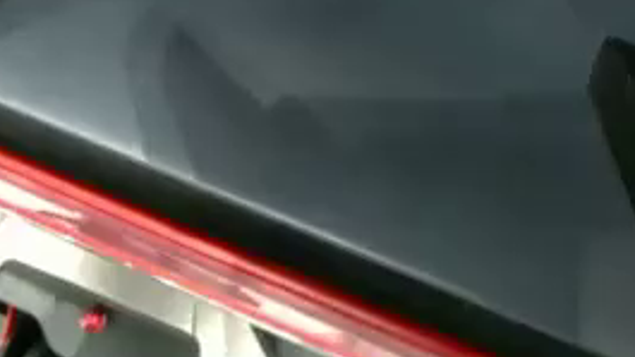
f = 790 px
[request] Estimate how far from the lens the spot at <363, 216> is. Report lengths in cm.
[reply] approx. 16.5 cm
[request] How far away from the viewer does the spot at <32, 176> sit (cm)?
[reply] approx. 17.4 cm
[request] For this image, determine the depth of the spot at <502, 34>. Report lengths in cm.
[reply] approx. 16.3 cm
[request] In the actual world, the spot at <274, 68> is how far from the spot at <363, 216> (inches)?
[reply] approx. 1.4 in
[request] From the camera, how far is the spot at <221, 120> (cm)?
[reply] approx. 16.5 cm
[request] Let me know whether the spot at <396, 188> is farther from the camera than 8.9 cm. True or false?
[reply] true
